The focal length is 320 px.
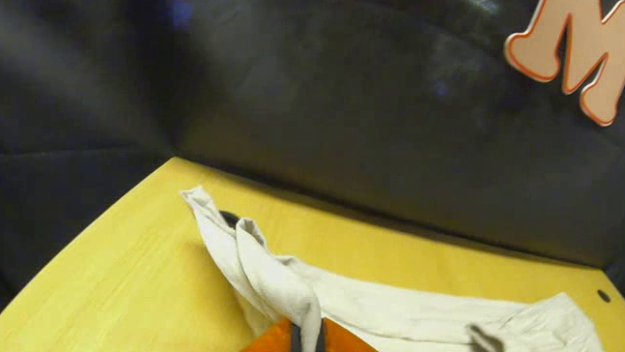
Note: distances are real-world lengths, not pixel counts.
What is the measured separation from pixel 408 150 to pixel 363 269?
7.26 inches

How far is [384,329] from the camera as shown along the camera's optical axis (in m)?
0.26

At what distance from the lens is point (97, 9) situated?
27.9 centimetres

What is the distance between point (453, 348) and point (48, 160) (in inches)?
23.32

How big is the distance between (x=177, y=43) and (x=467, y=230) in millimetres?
538

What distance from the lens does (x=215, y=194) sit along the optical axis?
42.5 centimetres

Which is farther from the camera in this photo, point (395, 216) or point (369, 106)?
point (395, 216)

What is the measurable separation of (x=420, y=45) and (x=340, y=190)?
0.25 m

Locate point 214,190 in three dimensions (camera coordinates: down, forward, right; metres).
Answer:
(0.024, 0.431, -0.141)

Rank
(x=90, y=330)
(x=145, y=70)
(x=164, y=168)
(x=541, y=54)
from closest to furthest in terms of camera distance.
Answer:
(x=90, y=330), (x=541, y=54), (x=145, y=70), (x=164, y=168)

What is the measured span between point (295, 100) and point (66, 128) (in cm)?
33.5

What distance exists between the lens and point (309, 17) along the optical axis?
0.31 meters

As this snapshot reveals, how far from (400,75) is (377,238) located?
10.00 inches

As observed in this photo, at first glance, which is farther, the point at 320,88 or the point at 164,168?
the point at 164,168

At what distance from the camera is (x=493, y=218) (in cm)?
43.9

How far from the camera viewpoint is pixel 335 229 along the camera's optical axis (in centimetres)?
42.4

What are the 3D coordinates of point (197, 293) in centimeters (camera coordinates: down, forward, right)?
(12.7, 26.3, -11.1)

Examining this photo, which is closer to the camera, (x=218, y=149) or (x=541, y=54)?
(x=541, y=54)

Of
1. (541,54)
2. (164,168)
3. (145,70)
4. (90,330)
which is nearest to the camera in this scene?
(90,330)

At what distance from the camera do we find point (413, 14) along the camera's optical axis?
11.51 inches

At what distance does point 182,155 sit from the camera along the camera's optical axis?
439mm

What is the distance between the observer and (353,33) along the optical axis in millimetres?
318

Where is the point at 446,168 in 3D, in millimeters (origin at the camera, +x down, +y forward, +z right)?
(-13, 403, 187)
